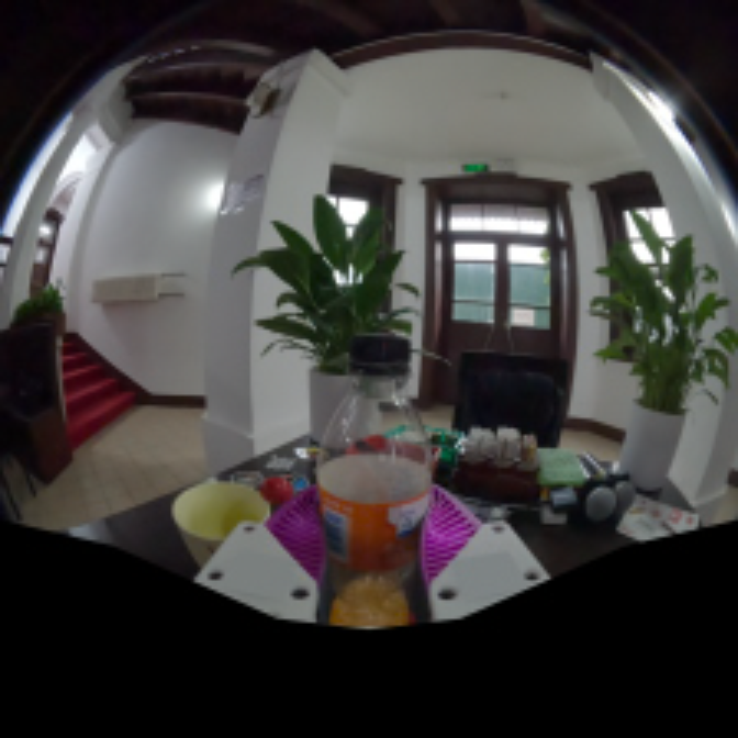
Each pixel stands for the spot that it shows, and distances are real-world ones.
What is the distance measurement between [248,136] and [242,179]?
1.169ft

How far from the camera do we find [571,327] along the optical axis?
2.579 meters

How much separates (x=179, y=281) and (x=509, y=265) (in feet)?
12.378

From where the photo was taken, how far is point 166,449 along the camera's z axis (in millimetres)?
1643

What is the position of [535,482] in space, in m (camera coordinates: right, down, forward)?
(0.261, 0.183, 0.374)

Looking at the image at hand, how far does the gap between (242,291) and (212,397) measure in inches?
22.88

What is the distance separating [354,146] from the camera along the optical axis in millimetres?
2764

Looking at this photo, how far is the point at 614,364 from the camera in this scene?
89.32 inches

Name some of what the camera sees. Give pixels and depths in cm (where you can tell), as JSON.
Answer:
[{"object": "dark tray", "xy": [502, 479], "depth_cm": 39.9}, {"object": "red-carpeted staircase", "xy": [84, 397]}, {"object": "clear plastic bottle", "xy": [373, 528]}, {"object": "dark table", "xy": [149, 528]}, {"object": "wooden door", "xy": [502, 281], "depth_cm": 318.0}, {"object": "yellow-green bowl", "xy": [222, 509], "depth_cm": 22.5}]

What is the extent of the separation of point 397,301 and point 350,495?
355.6cm

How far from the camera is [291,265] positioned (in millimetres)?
444

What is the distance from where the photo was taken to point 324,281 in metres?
0.577

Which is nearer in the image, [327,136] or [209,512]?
[209,512]

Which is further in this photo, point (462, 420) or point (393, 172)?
point (393, 172)

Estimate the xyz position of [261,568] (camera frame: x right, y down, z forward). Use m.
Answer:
(-0.033, 0.061, 0.067)

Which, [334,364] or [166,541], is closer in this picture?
[166,541]

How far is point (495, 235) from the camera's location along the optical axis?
3112 millimetres

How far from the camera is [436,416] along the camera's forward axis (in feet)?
10.478
